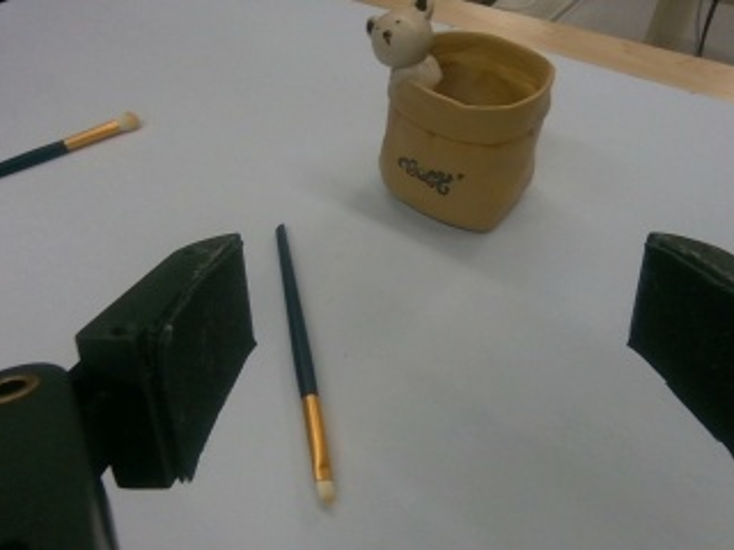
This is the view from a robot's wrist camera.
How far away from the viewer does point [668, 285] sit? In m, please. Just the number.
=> 0.087
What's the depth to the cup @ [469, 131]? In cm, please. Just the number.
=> 22.0
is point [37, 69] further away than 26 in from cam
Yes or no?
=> No.
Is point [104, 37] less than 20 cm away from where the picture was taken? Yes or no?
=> No.
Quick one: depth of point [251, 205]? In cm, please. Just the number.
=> 29.6
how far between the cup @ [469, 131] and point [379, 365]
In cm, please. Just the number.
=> 11.2
